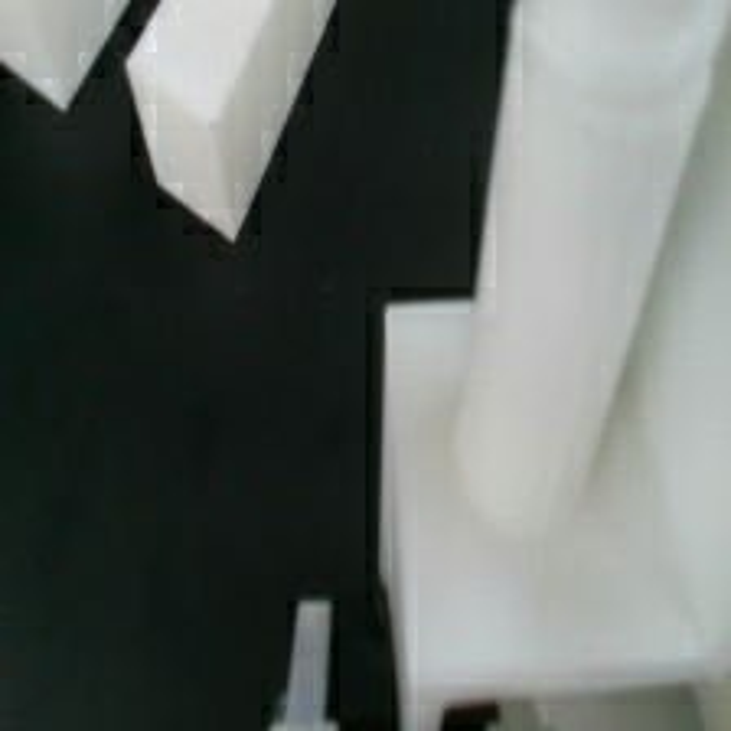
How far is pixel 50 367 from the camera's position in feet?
0.506

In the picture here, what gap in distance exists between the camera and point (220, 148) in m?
0.149

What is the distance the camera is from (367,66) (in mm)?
192

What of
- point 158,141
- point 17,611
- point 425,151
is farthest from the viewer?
point 425,151

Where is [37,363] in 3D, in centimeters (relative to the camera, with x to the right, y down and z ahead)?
(-10.0, 0.1, 15.5)

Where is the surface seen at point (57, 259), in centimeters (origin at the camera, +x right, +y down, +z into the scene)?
(-10.0, -1.8, 16.5)

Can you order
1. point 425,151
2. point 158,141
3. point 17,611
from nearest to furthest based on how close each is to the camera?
1. point 17,611
2. point 158,141
3. point 425,151

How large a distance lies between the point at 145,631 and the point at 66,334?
0.197ft

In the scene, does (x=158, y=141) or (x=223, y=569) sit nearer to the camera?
(x=223, y=569)

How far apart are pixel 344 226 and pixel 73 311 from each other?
0.085m

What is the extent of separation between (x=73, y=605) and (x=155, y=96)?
82 mm

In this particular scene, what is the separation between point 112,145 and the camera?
7.01 inches

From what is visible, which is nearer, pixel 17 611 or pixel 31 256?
pixel 17 611

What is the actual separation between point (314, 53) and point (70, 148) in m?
0.087

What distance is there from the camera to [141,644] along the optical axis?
5.27 inches

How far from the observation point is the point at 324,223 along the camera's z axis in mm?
172

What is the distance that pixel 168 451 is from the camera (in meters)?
0.149

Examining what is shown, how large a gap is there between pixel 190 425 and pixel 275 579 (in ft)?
0.121

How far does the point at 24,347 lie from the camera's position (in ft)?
0.512

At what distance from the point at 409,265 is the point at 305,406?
0.044 m

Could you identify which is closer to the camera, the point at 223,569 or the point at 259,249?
the point at 223,569

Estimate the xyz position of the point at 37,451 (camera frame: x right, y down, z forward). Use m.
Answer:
(-0.095, 0.015, 0.147)

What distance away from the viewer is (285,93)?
0.582 ft
